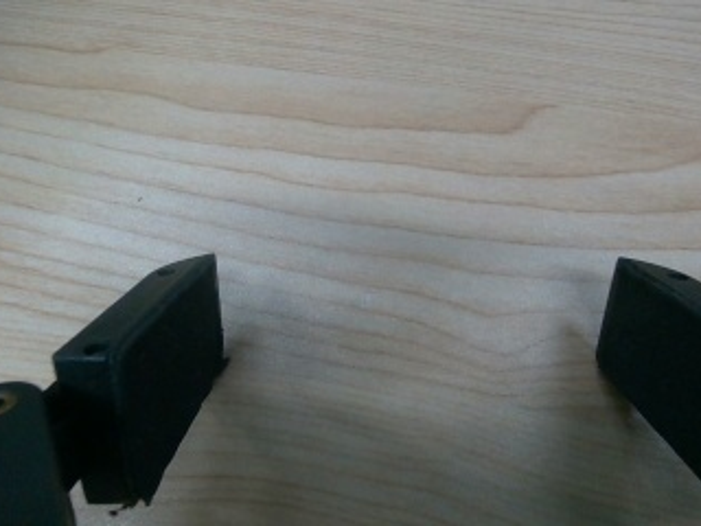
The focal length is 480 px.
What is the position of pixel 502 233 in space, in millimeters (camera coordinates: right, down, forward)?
(37, -7, 114)

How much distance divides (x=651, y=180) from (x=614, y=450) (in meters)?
0.069

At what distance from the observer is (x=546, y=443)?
0.091m

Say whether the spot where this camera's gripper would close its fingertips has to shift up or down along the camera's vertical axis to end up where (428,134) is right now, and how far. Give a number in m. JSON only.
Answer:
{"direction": "up", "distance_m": 0.041}

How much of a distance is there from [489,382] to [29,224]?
0.378ft

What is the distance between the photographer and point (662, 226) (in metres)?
0.113

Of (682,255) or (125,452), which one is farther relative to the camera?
(682,255)

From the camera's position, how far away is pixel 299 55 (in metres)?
0.145

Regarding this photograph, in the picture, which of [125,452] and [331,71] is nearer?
[125,452]

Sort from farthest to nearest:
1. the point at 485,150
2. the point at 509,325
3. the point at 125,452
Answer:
1. the point at 485,150
2. the point at 509,325
3. the point at 125,452

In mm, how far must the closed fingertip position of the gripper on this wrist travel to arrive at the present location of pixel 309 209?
30

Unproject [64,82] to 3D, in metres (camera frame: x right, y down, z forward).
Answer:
(-0.085, -0.054, 0.142)

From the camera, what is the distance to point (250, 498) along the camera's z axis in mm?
89

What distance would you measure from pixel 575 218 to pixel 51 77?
0.153 metres

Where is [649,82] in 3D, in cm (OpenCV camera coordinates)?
(8.7, -5.3, 13.5)

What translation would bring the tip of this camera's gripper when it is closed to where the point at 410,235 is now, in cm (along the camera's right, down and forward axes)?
(0.3, -1.3, 0.2)

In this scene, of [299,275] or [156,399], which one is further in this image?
[299,275]

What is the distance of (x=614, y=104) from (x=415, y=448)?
11.0cm

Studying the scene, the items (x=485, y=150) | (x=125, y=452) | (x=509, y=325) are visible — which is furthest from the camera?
(x=485, y=150)

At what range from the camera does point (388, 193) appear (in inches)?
4.71

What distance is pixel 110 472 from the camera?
0.064 metres

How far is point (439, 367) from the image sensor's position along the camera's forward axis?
0.325ft

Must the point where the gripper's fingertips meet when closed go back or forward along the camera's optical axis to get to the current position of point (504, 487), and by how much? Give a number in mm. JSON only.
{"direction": "back", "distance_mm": 24}

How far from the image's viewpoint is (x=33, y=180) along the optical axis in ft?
0.412

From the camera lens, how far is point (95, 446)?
0.063 meters

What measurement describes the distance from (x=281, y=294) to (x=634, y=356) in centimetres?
7.0

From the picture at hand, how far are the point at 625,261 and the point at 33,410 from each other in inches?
3.52
